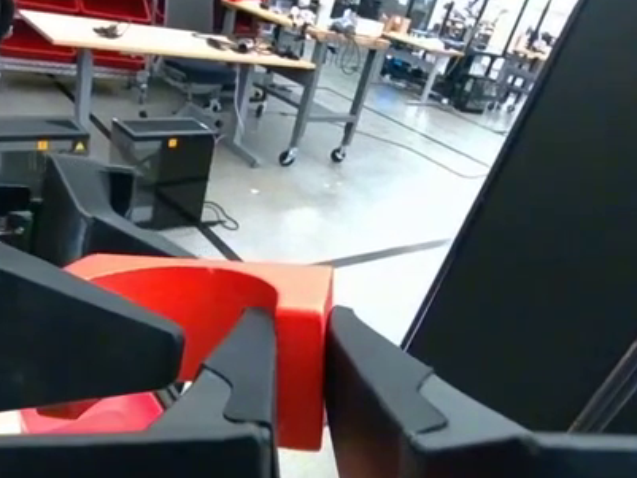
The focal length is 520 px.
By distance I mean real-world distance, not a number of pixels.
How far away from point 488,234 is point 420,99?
18.062 feet

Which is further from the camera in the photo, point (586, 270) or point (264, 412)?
point (586, 270)

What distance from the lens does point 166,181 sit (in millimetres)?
2494

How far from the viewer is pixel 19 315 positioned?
0.092m

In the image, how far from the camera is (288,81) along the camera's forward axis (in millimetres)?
4528

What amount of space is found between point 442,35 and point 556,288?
537.2 cm

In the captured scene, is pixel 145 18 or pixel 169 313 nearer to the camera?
pixel 169 313

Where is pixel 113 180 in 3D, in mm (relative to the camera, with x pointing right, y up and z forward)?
(-91, 26, 217)

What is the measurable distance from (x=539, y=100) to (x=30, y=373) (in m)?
1.377

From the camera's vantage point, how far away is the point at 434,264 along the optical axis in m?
3.123

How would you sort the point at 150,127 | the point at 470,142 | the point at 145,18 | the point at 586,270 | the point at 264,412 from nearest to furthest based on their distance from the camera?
the point at 264,412, the point at 586,270, the point at 150,127, the point at 145,18, the point at 470,142

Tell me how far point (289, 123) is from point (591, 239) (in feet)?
12.546

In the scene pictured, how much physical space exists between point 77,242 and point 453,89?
670.0 centimetres

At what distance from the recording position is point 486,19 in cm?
591.9

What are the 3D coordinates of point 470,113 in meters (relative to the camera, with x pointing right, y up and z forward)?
(1.835, 1.539, 6.561)

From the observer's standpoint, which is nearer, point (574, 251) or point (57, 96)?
point (574, 251)

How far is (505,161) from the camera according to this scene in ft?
4.492

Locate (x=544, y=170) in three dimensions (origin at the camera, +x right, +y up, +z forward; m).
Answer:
(0.523, 0.161, 1.279)

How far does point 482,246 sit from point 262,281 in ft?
4.577

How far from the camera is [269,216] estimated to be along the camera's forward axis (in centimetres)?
308.5

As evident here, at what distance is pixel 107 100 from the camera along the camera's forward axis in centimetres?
386.7

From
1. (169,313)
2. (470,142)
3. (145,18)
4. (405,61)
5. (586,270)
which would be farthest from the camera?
(405,61)

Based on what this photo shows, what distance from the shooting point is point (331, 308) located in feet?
0.345
